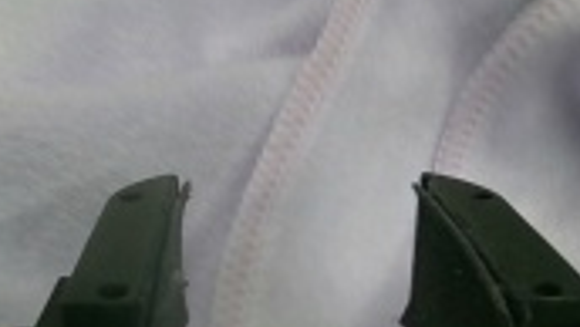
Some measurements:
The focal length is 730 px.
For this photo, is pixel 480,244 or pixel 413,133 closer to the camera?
pixel 480,244
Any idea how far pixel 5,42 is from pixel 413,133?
3.2 inches
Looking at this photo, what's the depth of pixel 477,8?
6.0 inches
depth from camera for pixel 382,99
5.2 inches
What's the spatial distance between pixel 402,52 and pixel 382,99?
0.4 inches
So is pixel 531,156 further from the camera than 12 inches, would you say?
no
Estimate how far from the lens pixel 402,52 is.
5.4 inches
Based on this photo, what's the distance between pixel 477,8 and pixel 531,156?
1.3 inches
